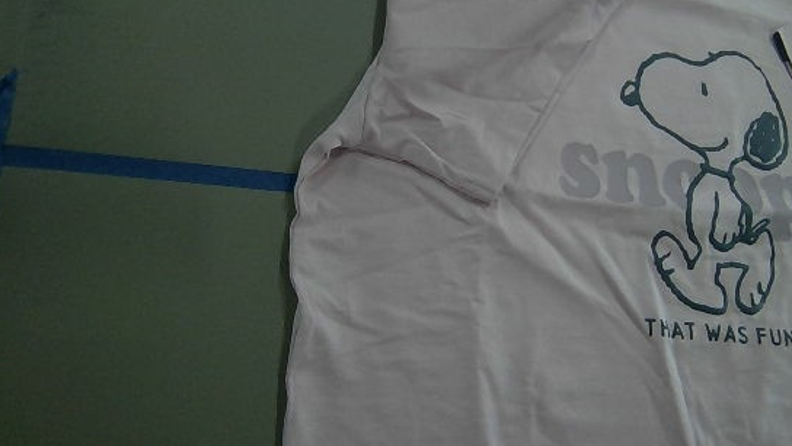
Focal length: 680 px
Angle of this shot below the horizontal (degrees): 73
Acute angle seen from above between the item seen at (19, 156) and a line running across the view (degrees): 3
